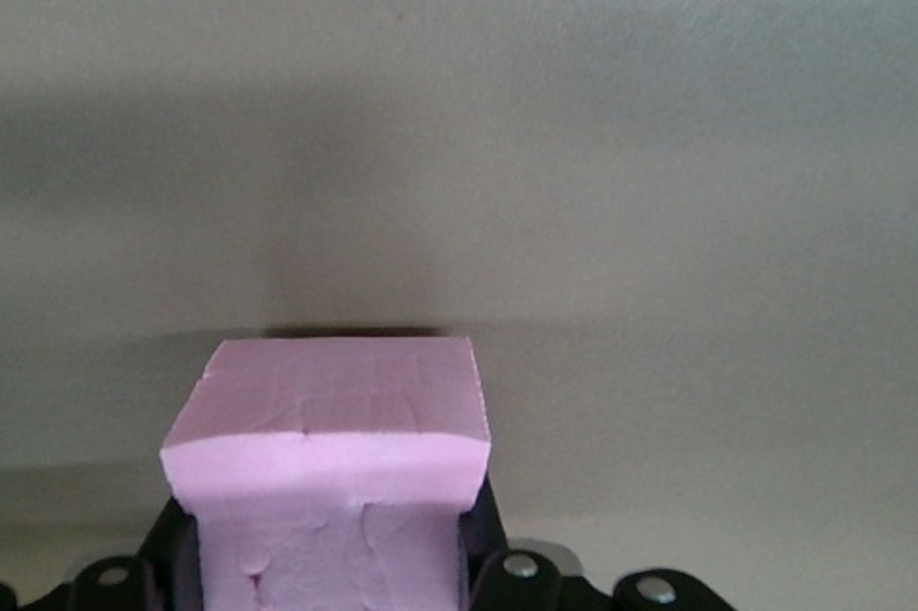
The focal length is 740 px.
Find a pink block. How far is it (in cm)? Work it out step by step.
Location: (326, 458)
Edge pixels: (192, 512), (459, 512)
Size in the image = 459 - 192 = 267 px
True size ≈ 4.9 cm
Distance from the camera = focal length · true size / size in the image = 740 · 4.9 / 267 = 13.6 cm
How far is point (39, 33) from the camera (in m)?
0.183
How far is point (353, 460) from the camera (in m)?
0.132
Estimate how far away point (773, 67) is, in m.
0.180
